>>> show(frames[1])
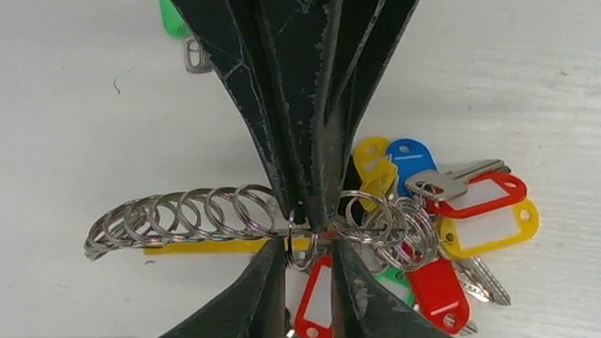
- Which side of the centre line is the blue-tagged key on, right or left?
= right
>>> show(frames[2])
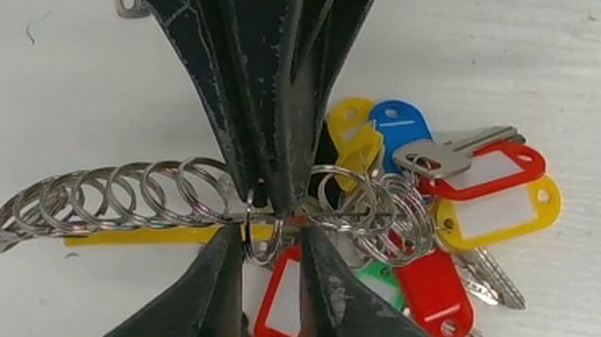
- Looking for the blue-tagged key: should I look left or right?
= right
